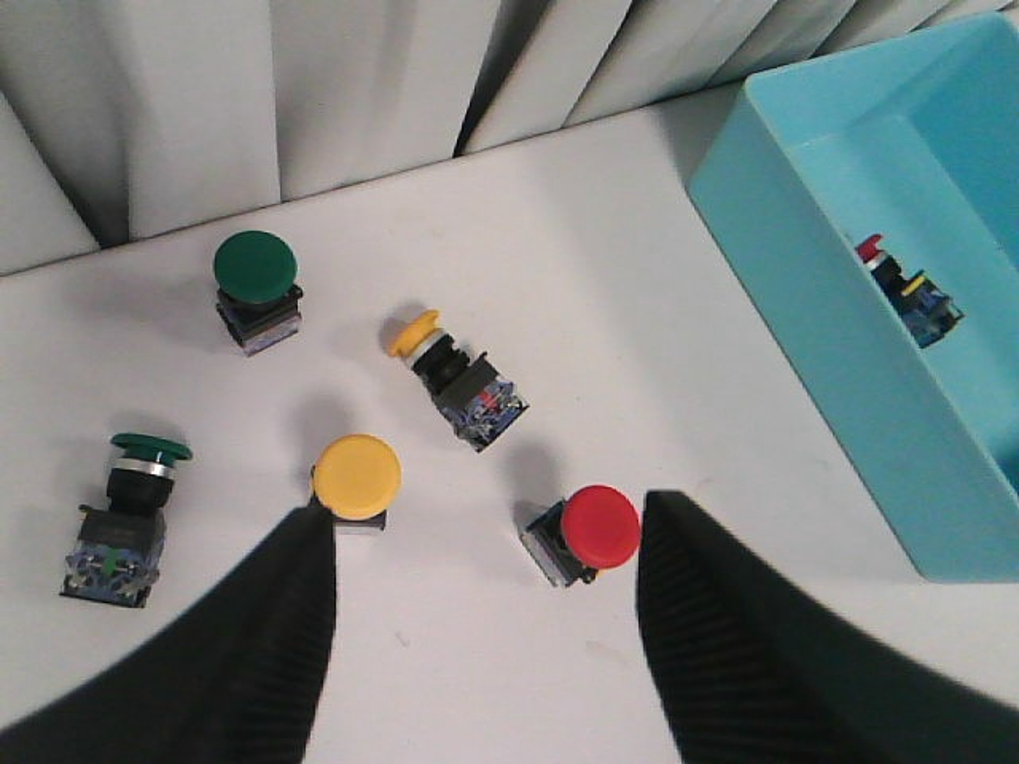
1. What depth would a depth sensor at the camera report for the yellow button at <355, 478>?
~344 millimetres
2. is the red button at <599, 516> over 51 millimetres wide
No
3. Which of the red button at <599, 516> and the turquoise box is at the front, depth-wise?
The red button
